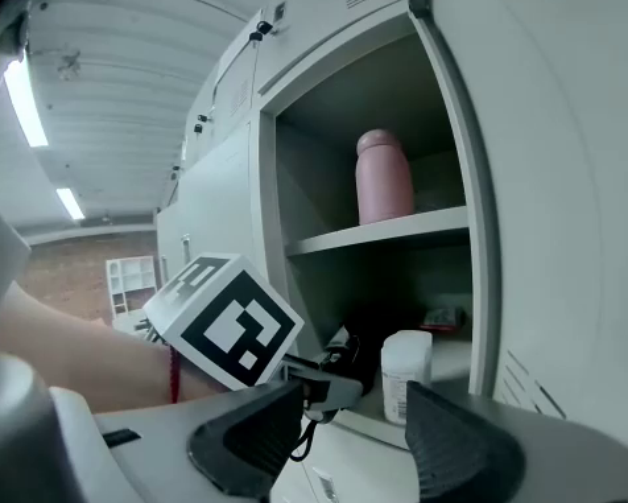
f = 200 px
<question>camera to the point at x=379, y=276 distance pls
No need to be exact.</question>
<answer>548 mm</answer>
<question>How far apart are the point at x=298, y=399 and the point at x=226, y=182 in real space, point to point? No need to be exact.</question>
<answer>350 mm</answer>
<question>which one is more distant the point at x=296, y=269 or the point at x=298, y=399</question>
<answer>The point at x=296, y=269</answer>
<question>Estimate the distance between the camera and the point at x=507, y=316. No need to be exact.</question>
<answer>83 mm</answer>
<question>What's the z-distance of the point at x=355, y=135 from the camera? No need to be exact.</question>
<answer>400 mm</answer>
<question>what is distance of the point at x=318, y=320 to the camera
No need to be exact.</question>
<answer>364 mm</answer>
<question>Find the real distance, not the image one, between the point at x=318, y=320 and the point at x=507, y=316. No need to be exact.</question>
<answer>316 mm</answer>
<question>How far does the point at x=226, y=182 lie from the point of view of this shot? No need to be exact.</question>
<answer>340 mm</answer>
